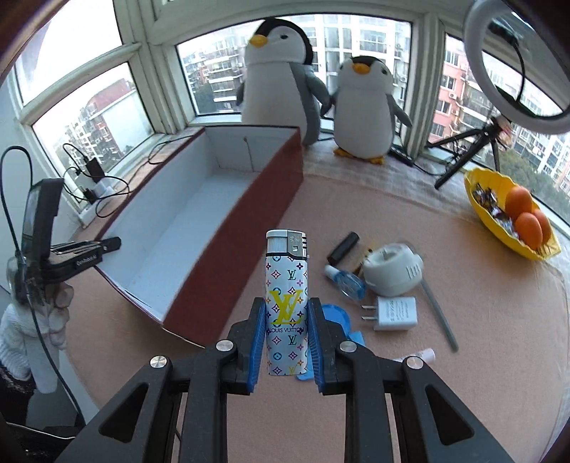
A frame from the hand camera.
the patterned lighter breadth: 2.2 centimetres
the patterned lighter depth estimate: 11.7 centimetres
